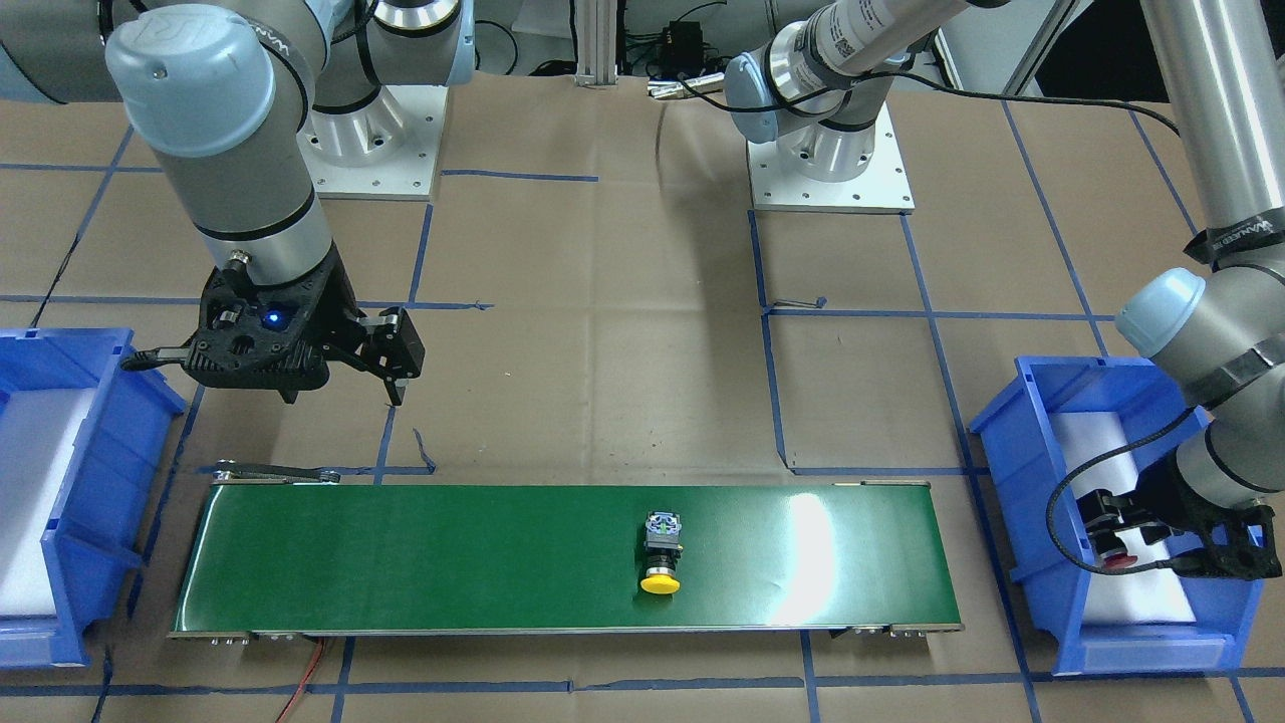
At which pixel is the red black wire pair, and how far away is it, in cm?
(321, 645), 73.6 cm
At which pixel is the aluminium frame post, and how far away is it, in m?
(595, 20), 1.089 m
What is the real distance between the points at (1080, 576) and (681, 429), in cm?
45.3
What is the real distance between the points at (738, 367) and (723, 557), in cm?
28.5
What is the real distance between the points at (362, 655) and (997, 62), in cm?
280.3
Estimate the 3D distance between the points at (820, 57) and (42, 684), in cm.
106.0
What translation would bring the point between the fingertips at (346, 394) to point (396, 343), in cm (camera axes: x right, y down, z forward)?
6.9, -4.2, -7.2
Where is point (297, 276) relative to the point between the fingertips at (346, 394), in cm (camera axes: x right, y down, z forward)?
3.2, -8.4, -15.1
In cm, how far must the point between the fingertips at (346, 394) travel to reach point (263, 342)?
17.7
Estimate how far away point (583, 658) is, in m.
0.747
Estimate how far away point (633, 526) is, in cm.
75.5
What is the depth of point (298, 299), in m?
0.463
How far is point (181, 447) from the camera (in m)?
0.842
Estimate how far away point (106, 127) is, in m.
1.098
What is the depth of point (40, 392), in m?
0.833
